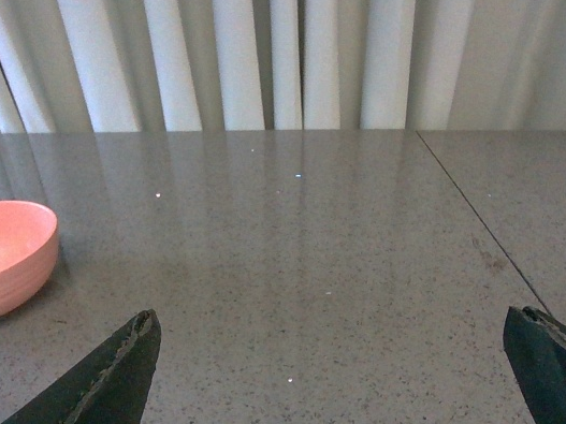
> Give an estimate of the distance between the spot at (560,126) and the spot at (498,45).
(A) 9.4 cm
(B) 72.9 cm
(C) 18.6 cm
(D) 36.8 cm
C
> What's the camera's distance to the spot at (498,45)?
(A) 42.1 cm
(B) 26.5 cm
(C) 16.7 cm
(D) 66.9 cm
D
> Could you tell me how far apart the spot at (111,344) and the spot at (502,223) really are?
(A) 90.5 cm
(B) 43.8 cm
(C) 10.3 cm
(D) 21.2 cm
B
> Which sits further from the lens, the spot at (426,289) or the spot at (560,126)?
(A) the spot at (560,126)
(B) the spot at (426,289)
A
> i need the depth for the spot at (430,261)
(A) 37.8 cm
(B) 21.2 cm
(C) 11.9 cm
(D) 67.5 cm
A
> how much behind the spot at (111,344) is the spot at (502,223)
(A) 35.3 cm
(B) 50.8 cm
A
